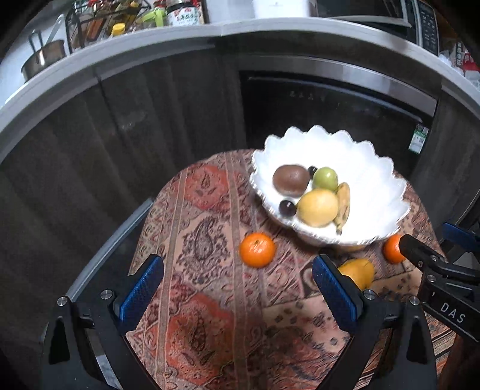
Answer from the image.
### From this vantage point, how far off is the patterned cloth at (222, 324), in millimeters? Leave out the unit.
195

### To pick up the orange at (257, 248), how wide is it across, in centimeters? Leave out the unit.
4.6

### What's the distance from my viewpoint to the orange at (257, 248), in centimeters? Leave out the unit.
23.0

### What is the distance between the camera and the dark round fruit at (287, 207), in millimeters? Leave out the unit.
262

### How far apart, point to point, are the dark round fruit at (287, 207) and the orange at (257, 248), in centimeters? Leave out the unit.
7.6

